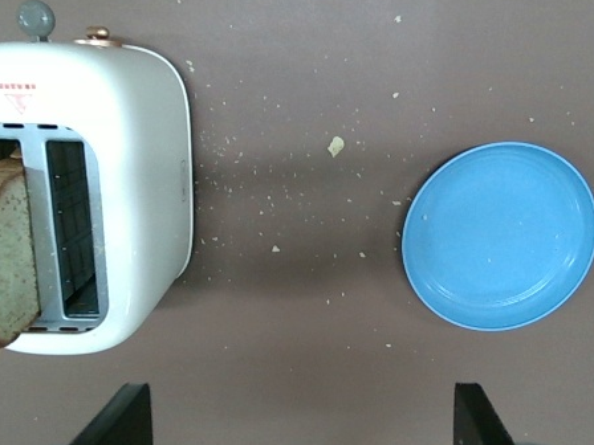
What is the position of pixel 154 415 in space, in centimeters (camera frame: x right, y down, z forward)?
(-15.9, 21.7, 60.1)

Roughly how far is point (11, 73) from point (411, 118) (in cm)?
33.2

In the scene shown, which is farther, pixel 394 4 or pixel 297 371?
pixel 297 371

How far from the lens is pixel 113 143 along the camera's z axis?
345 millimetres

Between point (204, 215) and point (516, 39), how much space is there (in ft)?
1.144

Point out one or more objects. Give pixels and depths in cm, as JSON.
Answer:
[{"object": "toaster", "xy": [68, 195], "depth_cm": 38.5}]

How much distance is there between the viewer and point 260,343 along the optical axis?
0.568m

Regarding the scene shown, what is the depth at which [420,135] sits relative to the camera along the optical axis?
1.624ft

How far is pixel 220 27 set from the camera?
1.551 feet

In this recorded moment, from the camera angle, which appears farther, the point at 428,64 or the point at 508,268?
the point at 508,268

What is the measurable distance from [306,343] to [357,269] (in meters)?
0.102

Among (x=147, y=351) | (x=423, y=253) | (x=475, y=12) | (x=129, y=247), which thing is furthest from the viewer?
(x=147, y=351)

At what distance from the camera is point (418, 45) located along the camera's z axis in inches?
18.51

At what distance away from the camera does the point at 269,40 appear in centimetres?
47.5

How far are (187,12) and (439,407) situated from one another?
496 mm

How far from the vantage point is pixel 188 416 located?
0.599m

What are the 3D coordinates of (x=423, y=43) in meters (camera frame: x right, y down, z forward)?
(0.119, -0.169, 0.469)

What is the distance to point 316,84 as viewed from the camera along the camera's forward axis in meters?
0.484
